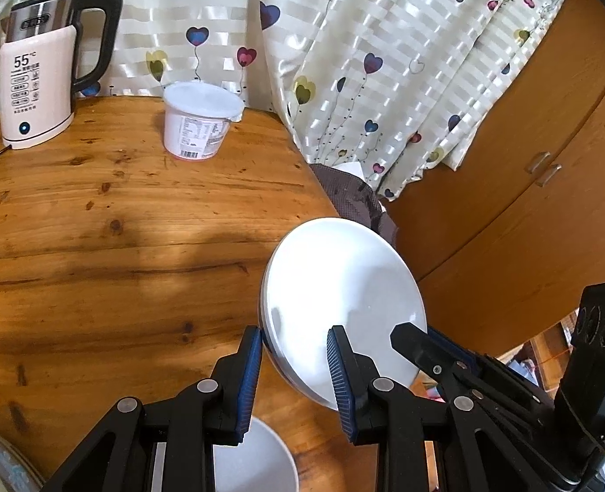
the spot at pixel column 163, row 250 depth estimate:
25.3 cm
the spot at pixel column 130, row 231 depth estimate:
24.6 cm
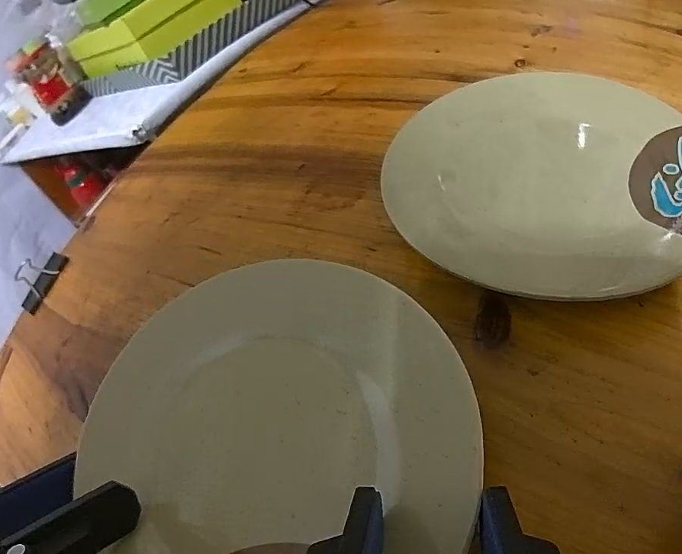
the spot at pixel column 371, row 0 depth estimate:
43.8 cm
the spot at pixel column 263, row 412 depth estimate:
15.1 cm
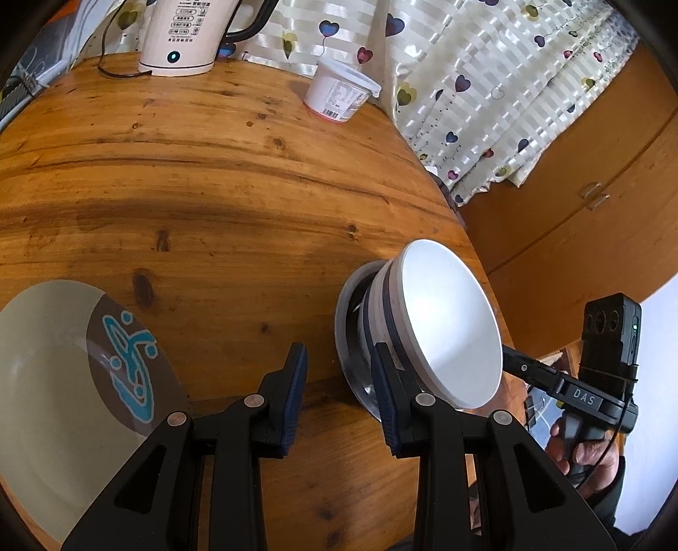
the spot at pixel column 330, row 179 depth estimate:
28.1 cm
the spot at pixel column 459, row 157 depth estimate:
82.9 cm
